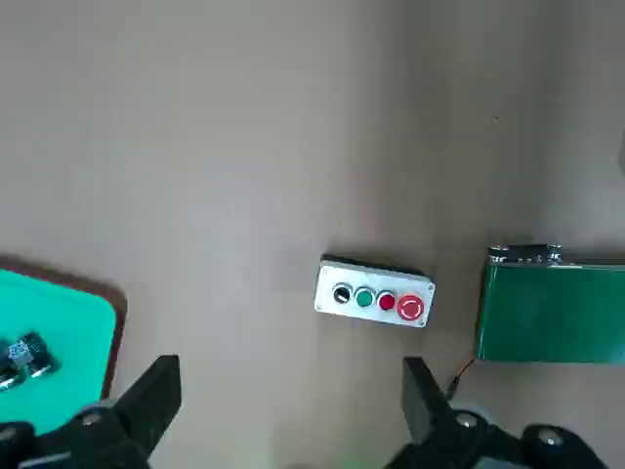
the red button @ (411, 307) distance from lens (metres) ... 0.54
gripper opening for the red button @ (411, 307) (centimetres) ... 4
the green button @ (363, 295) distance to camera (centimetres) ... 55
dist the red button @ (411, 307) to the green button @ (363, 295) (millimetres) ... 70
